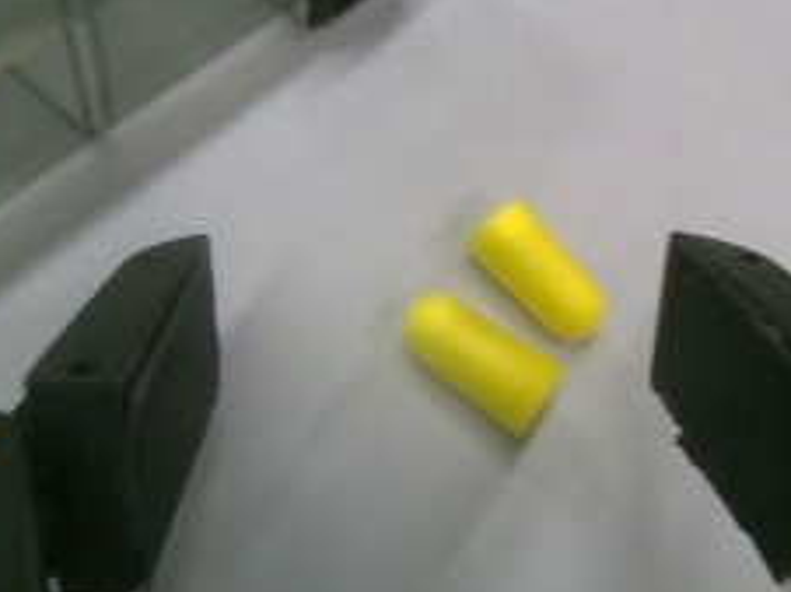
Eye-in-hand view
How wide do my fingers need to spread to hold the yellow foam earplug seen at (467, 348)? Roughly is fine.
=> 1 centimeter
